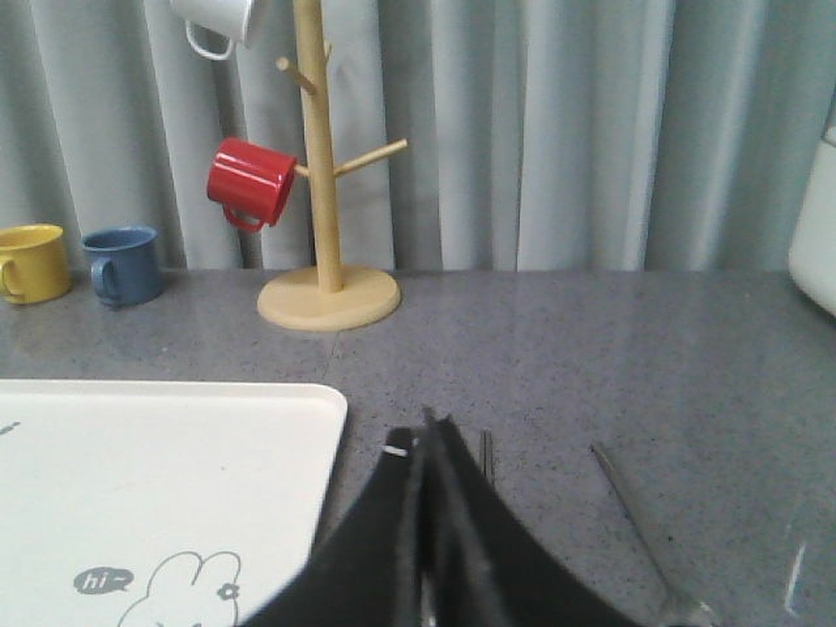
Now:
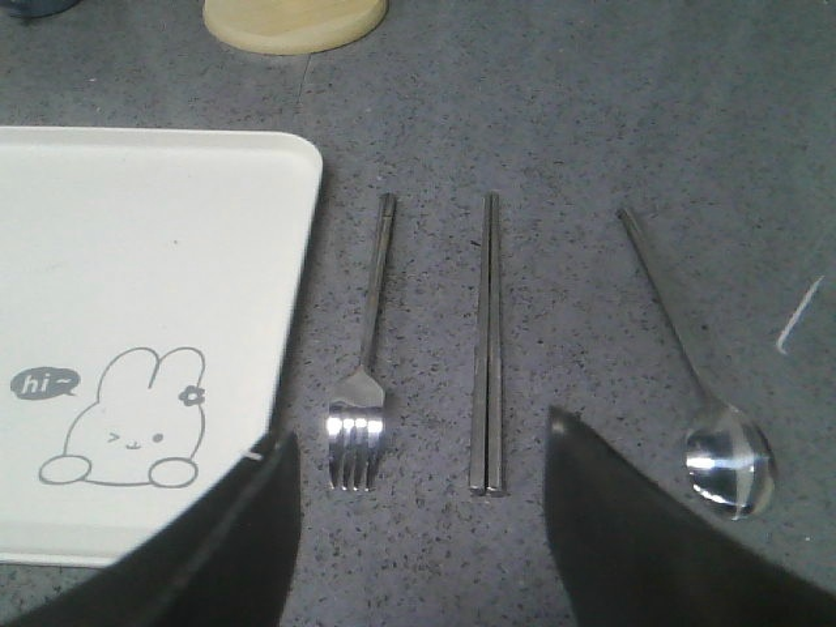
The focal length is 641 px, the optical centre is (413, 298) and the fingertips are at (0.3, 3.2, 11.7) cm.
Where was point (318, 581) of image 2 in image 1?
out of view
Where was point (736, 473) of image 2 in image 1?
out of view
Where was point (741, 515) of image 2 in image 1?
out of view
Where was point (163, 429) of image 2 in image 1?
[202, 619]
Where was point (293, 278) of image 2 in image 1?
[319, 496]
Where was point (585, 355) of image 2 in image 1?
[569, 561]
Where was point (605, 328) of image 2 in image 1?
[585, 538]
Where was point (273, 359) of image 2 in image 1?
[299, 561]
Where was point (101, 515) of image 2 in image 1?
out of view
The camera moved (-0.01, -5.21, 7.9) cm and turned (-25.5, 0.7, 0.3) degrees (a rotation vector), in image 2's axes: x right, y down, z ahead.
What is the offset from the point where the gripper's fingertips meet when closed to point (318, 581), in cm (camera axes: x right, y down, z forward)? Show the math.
In image 1: out of view, so can't triangulate
Depth by eye ≈ 24.9 cm
Right of the camera = (x − centre x) × depth / focal length = (318 − 413) × 24.9 / 641 = -3.7 cm
Down from the camera = (y − centre y) × depth / focal length = (581 − 298) × 24.9 / 641 = 11.0 cm
From the fingertips = (right, down, depth) − fingertips = (-3.7, 11.0, 24.9) − (0.3, 3.2, 11.7) = (-4.0, 7.8, 13.2) cm
Would the fingertips close on that exact spot? no
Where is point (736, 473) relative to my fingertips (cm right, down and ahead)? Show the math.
In image 1: out of view, so can't triangulate
Depth by eye ≈ 27.1 cm
Right of the camera ≈ 13.5 cm
Down from the camera ≈ 7.3 cm
From the fingertips = (right, down, depth) − fingertips = (13.5, 7.3, 27.1) − (0.3, 3.2, 11.7) = (13.2, 4.1, 15.4) cm
Would the fingertips close on that exact spot? no
